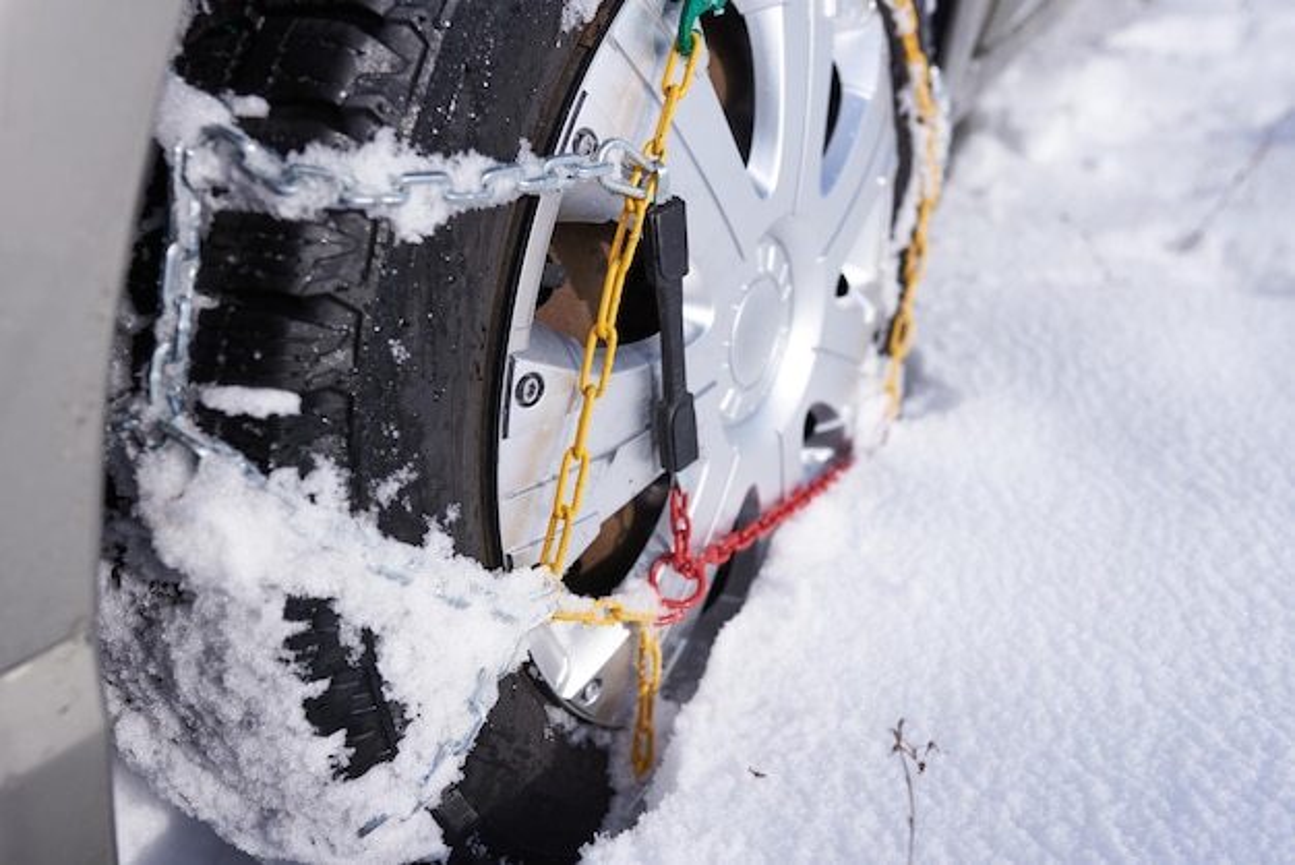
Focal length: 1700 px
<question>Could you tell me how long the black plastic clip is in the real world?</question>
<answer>Maybe 5.0 inches.</answer>
